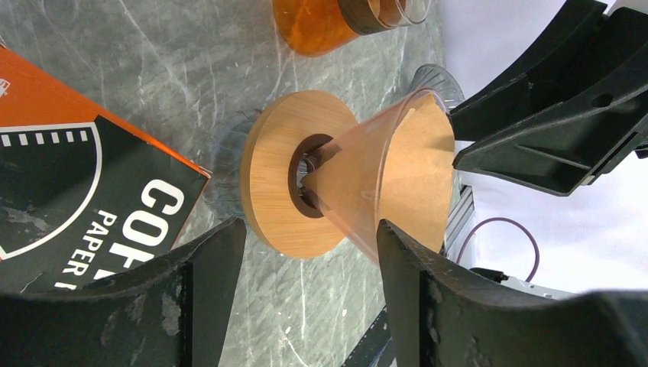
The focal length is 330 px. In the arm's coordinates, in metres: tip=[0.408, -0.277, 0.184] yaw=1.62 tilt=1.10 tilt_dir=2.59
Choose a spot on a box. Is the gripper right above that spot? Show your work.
Box: at (100, 189)
Spot straight below the gripper: (191, 202)
Error right in the picture ≈ -0.054 m
Error up in the picture ≈ 0.013 m
Picture right, in the arm's axes = (cos(yaw), sin(yaw)) = (cos(1.62), sin(1.62)) = (-0.049, 0.999)
Picture up, in the arm's axes = (-sin(yaw), cos(yaw)) = (-0.999, -0.049)
Move = error right × picture right + error up × picture up = -0.054 × (-0.049, 0.999) + 0.013 × (-0.999, -0.049) = (-0.010, -0.055) m
New position = tip + move = (0.408, -0.277) + (-0.010, -0.055) = (0.398, -0.332) m
Distance to move = √((-0.010)² + (-0.055)²) = 0.056 m
Lined up (within 0.02 m)? 0.056 ≥ 0.02, so no
